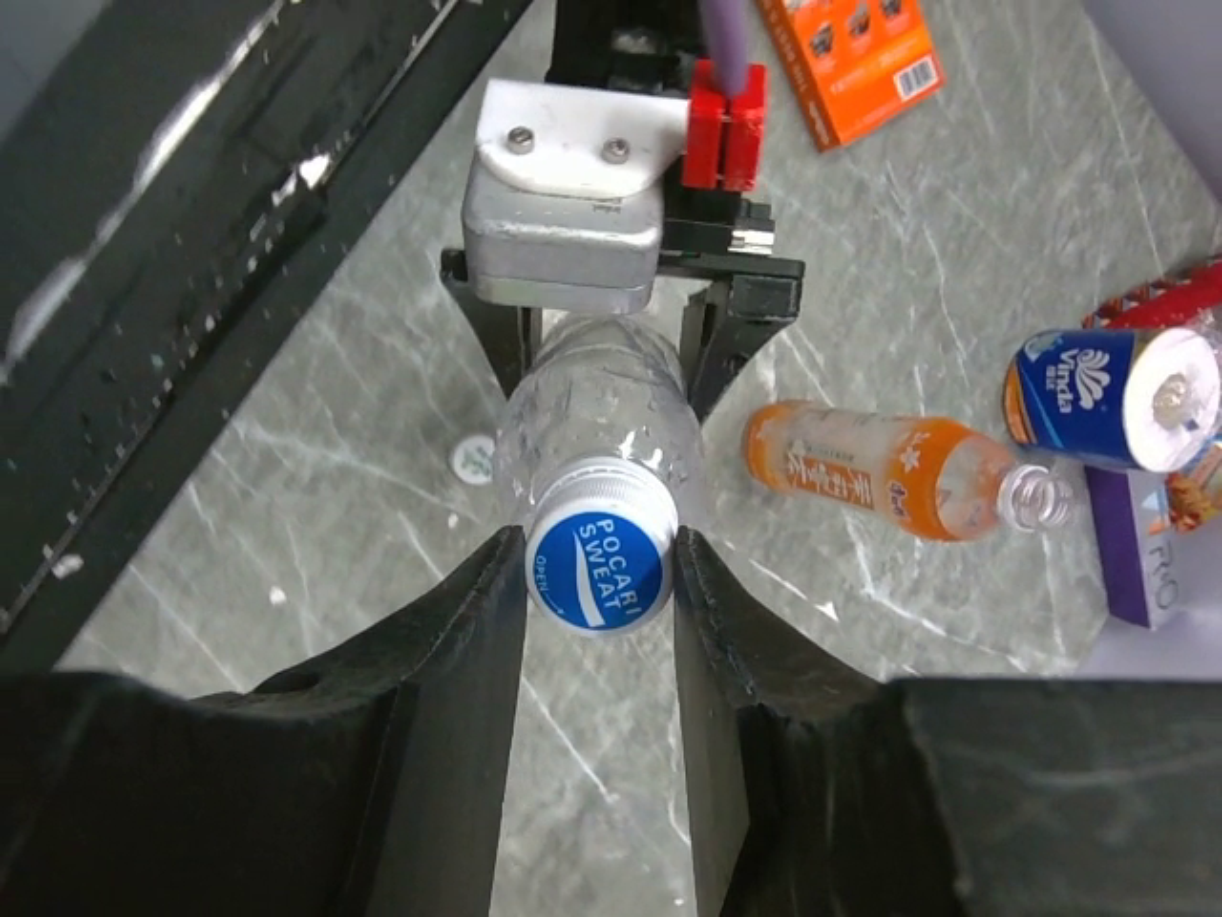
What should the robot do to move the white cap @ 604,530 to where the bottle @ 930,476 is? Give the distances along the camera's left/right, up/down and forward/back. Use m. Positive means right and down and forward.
0.152, -0.003, 0.224
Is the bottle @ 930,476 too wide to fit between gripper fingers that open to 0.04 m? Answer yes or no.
yes
